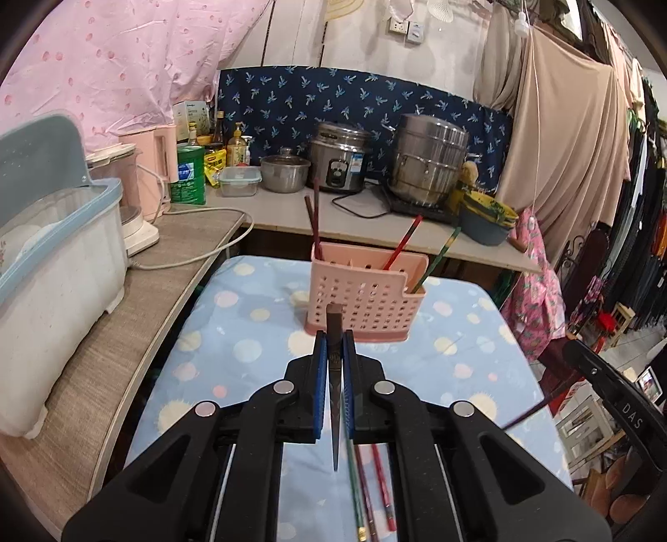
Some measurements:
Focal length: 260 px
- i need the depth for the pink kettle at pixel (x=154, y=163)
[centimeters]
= 47.6
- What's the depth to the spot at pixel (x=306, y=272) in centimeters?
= 57.5
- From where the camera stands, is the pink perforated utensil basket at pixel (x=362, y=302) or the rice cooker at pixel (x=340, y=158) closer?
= pink perforated utensil basket
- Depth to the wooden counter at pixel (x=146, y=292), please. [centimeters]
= 34.7
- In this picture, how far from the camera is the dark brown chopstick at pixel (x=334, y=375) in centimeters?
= 11.7
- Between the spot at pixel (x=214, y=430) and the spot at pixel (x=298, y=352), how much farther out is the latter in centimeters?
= 33.6
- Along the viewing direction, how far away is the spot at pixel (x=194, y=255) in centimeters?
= 45.3
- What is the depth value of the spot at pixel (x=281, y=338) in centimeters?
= 40.8
